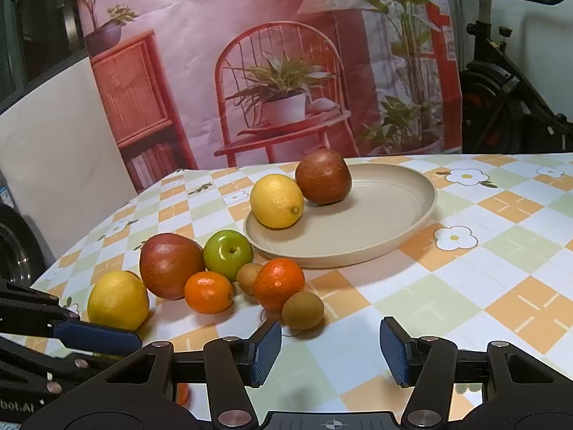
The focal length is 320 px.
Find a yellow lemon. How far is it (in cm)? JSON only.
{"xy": [276, 199], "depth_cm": 31.1}
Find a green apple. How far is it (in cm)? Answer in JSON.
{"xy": [228, 249], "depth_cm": 26.4}
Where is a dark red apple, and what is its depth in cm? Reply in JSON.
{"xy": [171, 257], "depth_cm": 24.9}
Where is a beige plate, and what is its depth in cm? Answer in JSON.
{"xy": [391, 201], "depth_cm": 34.1}
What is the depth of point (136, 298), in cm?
23.5
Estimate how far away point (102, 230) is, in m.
0.487
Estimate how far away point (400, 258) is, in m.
0.265
